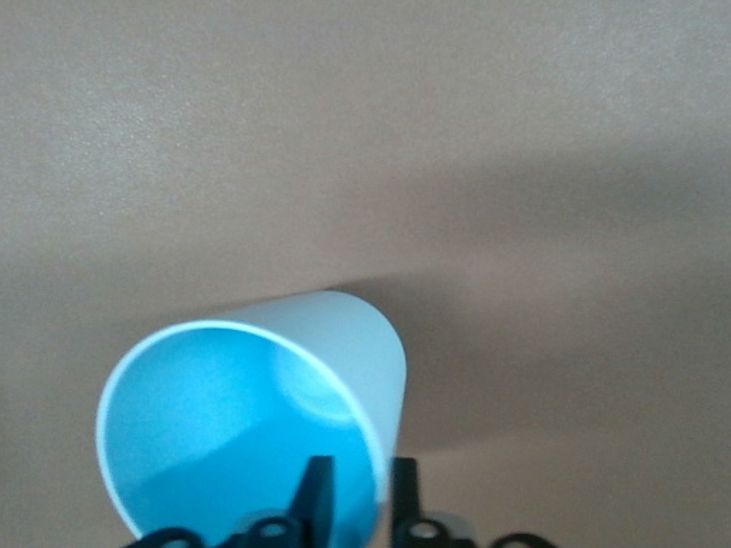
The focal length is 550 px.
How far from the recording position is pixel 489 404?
220mm

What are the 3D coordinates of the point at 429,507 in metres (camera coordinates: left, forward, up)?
(-0.028, 0.231, -0.101)

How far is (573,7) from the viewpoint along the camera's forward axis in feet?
0.621

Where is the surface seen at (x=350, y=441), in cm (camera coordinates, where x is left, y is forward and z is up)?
(0.6, 21.0, -6.5)

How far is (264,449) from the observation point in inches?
7.53

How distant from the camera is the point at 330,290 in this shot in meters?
0.210

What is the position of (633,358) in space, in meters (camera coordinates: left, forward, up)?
(-0.109, 0.215, -0.034)

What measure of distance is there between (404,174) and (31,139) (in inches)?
5.25

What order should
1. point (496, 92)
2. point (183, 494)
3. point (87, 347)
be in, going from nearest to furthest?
point (183, 494), point (496, 92), point (87, 347)

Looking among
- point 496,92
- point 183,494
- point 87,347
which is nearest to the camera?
point 183,494

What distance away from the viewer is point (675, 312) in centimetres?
21.1

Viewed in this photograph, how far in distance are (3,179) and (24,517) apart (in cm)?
14.2

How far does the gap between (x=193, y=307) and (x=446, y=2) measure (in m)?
0.144

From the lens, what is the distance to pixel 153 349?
162 millimetres

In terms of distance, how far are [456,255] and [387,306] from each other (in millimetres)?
33

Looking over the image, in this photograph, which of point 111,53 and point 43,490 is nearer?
point 111,53

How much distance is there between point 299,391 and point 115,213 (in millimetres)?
96

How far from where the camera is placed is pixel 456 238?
0.207 m

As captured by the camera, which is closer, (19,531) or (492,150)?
(492,150)

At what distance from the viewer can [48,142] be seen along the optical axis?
0.203m

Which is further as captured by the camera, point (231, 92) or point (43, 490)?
point (43, 490)

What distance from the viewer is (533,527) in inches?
9.14
